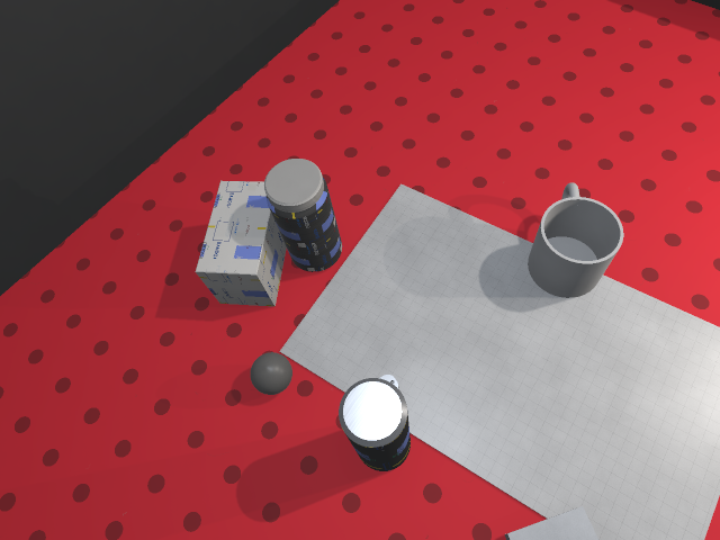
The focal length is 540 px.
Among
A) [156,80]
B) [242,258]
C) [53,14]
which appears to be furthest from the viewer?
[156,80]

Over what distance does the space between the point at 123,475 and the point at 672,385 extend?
55.0cm

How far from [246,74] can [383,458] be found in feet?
2.292

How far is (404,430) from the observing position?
41.8 centimetres

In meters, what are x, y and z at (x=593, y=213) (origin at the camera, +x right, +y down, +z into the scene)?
(0.241, -0.059, 0.560)

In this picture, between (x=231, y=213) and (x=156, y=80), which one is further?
(x=156, y=80)

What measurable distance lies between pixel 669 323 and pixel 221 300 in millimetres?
481

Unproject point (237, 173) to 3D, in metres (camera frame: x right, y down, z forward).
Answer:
(-0.161, -0.126, 0.713)

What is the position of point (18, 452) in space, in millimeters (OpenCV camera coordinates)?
(-356, 191, 565)

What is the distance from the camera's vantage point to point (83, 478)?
546 mm

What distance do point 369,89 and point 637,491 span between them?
1.898 ft

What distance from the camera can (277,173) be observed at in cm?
53.0

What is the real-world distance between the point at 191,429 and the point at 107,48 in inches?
19.29

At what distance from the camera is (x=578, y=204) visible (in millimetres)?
557

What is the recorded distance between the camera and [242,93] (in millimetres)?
782

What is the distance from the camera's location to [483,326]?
0.577 m

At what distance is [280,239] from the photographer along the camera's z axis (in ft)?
2.046

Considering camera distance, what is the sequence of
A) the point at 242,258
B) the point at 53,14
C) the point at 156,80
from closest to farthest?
the point at 242,258, the point at 53,14, the point at 156,80

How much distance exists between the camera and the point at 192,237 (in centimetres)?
67.2

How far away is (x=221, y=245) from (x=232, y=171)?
0.603 ft

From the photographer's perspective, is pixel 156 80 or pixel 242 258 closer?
pixel 242 258

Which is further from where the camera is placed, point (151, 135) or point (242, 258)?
point (151, 135)

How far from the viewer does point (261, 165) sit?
28.15 inches
